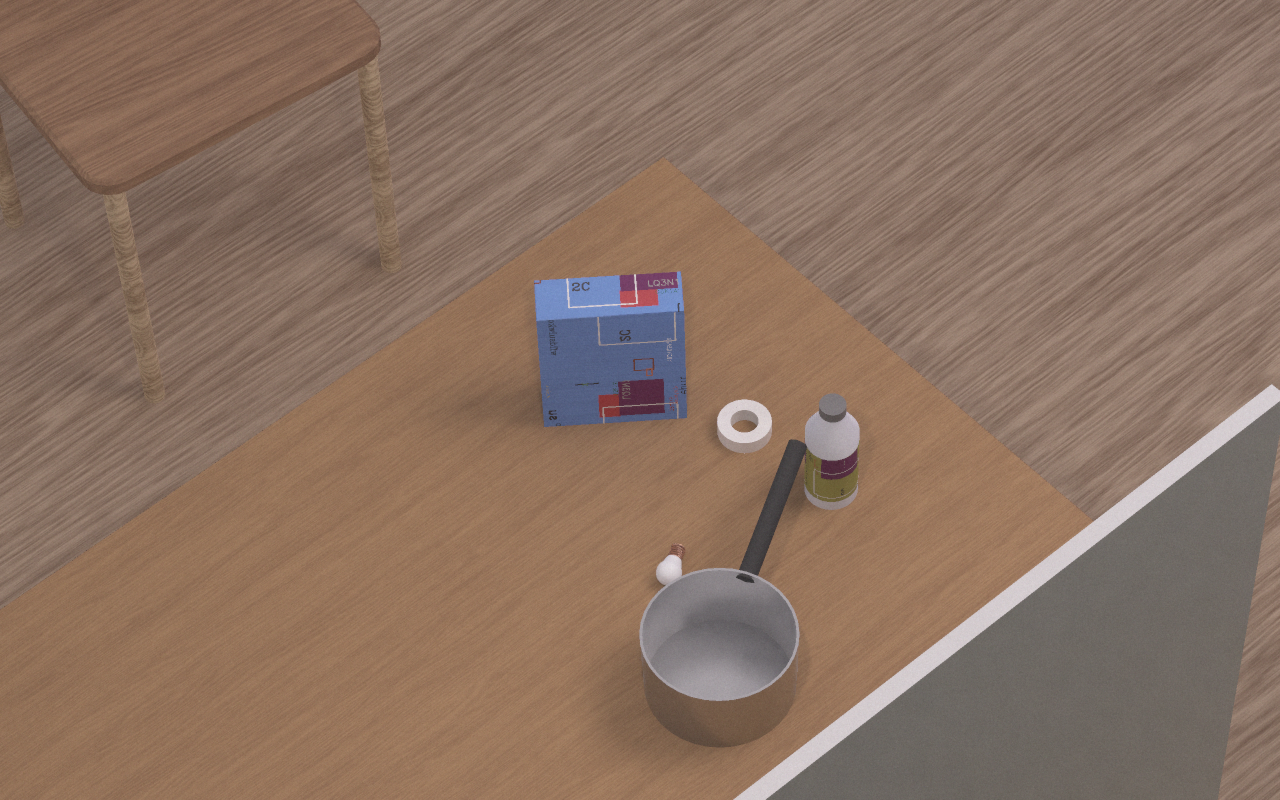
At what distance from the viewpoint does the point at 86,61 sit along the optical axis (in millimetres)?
5096

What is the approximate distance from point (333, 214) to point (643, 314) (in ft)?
4.15

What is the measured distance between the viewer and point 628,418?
4.50 m

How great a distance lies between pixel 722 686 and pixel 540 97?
157.3 centimetres

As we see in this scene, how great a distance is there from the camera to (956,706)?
12.710 ft

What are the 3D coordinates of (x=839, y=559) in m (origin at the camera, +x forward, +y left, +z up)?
(4.385, -0.220, -0.176)

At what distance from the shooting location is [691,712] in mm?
4194

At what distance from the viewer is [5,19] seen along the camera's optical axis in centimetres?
514.4

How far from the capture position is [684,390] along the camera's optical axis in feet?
14.66

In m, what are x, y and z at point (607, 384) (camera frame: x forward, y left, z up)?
(4.450, 0.036, 0.017)

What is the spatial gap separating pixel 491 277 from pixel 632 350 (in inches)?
11.92

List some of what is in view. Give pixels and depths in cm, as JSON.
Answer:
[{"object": "bulb", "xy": [671, 565], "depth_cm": 435.2}, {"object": "box", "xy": [611, 348], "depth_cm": 439.9}]

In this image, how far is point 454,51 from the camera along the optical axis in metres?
5.71

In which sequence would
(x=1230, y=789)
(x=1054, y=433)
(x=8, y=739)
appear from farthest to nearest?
(x=1054, y=433) > (x=1230, y=789) > (x=8, y=739)

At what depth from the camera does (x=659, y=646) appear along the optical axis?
431.5 cm

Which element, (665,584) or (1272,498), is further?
(1272,498)

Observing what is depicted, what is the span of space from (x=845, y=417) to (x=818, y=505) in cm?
13.7

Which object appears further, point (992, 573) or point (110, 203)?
point (110, 203)
